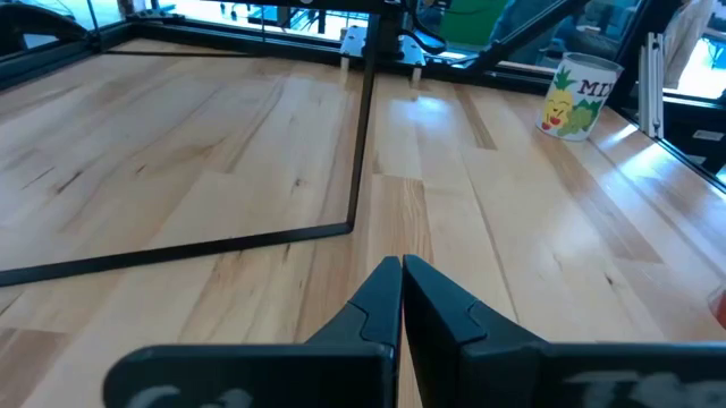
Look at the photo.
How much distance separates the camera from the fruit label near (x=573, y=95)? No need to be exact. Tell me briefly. About 40cm from the camera.
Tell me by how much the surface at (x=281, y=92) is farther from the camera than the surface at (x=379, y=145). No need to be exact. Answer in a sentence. Depth difference is 8cm.
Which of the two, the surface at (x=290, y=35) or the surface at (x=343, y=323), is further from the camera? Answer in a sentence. The surface at (x=290, y=35) is further away.
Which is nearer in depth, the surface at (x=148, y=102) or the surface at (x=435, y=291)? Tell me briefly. The surface at (x=435, y=291), I think.
